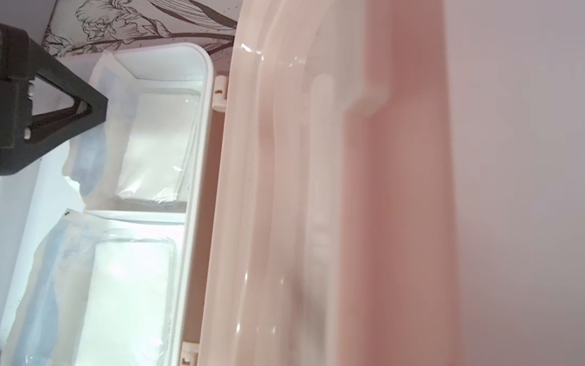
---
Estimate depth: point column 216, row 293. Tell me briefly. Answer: Close to 18.7 centimeters.
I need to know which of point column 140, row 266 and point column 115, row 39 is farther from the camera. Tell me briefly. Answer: Point column 115, row 39 is the more distant one.
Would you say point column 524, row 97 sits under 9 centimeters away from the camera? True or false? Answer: false
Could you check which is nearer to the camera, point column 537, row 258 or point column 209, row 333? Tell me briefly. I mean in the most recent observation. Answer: It looks like point column 537, row 258 is nearer.
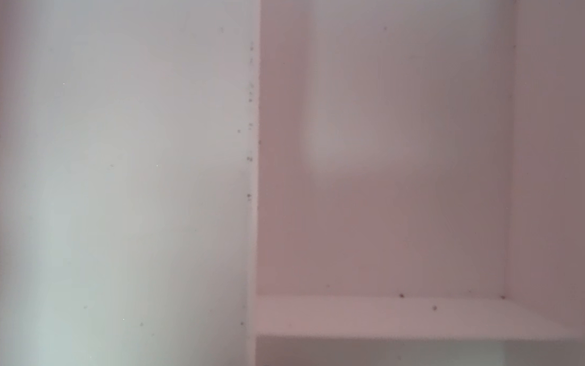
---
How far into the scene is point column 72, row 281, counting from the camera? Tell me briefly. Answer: About 9.3 centimeters from the camera.
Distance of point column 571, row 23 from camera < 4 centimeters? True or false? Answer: false
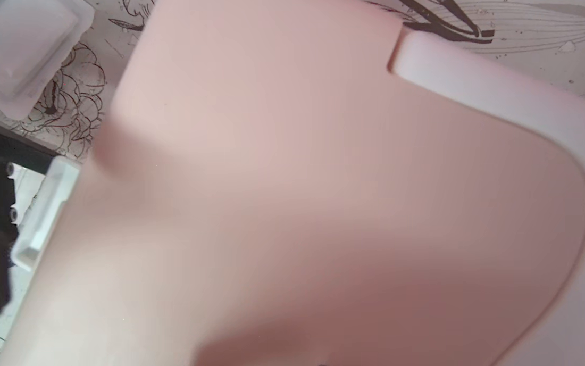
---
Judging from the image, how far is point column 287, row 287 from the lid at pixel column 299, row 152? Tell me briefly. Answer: I get 3.5 centimeters.
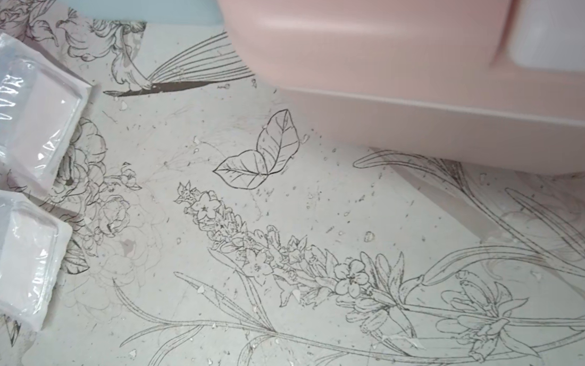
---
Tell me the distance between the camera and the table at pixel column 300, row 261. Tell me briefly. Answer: 23.7 centimeters.
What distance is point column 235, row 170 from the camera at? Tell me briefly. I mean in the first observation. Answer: About 20.2 centimeters.
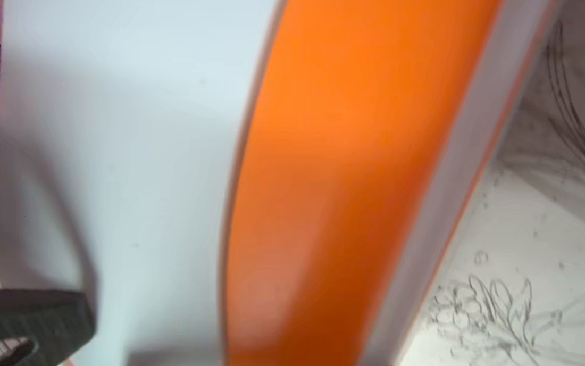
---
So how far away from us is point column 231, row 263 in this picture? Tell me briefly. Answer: It's roughly 6.7 centimeters from the lens.
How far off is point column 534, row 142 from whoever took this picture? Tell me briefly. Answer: Approximately 18.2 centimeters.
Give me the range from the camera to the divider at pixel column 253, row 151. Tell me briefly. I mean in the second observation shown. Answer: That's 9.9 centimeters.
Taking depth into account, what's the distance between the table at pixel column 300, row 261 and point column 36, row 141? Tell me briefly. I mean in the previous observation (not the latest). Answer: Roughly 24.4 centimeters in a straight line.
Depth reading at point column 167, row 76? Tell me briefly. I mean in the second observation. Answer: Its depth is about 9.5 centimeters.
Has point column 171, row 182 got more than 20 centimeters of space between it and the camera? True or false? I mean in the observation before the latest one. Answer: true
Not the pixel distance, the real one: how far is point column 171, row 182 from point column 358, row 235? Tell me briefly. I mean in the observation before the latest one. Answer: The distance is about 13.8 centimeters.
